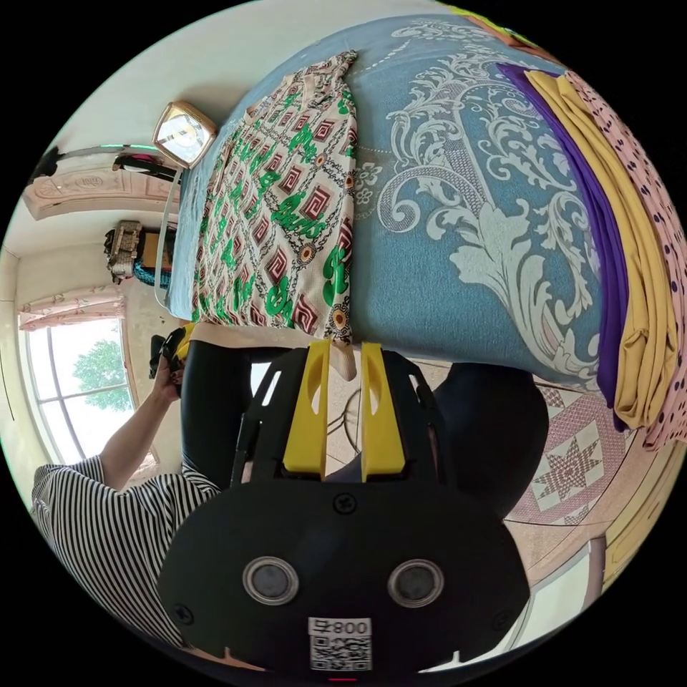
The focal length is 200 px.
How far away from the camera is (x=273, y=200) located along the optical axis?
319 mm

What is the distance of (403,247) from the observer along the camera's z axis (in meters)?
0.20

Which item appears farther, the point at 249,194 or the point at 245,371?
the point at 245,371

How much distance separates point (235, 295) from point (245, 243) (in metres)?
0.13

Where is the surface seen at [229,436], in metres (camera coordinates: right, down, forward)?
(-0.326, 0.241, 0.474)

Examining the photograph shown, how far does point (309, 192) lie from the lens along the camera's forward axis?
0.27 m

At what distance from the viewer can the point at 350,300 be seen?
25.2cm

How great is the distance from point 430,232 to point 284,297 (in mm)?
231

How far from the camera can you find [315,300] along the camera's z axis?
27.2 centimetres

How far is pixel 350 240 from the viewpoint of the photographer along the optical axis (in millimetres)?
236

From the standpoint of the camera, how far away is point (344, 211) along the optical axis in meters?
0.23

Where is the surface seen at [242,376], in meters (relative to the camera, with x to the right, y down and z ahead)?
(-0.323, 0.082, 0.573)

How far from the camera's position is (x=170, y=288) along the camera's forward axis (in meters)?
1.12

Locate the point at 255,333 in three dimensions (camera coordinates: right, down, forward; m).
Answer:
(-0.213, -0.037, 0.442)

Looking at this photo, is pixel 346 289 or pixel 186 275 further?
pixel 186 275

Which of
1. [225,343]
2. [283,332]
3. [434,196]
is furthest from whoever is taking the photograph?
[225,343]

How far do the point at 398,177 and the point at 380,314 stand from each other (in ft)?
0.60

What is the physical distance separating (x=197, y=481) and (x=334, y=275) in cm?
58.9

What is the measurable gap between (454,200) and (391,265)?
0.11 meters

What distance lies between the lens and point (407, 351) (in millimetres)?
231

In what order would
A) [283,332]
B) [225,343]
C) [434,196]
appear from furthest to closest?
[225,343] > [283,332] > [434,196]

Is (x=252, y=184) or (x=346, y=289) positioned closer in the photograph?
(x=346, y=289)

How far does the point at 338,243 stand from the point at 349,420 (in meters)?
1.26
